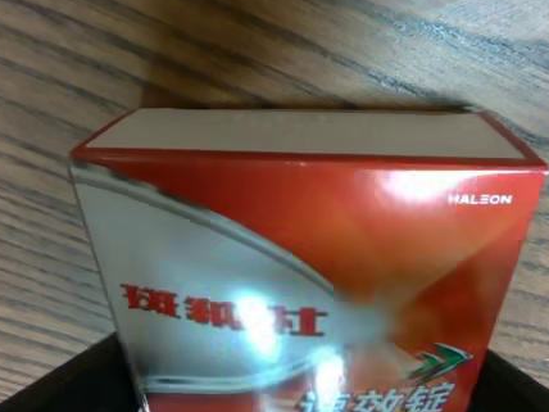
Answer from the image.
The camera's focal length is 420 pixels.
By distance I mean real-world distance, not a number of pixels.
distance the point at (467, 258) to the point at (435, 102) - 3.6 cm
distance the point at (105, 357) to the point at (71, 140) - 4.8 cm
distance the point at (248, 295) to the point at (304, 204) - 1.9 cm
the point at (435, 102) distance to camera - 8.3 cm
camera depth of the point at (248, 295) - 6.8 cm
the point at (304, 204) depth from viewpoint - 6.0 cm
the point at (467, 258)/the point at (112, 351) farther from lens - The point at (112, 351)
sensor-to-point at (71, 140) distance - 9.5 cm
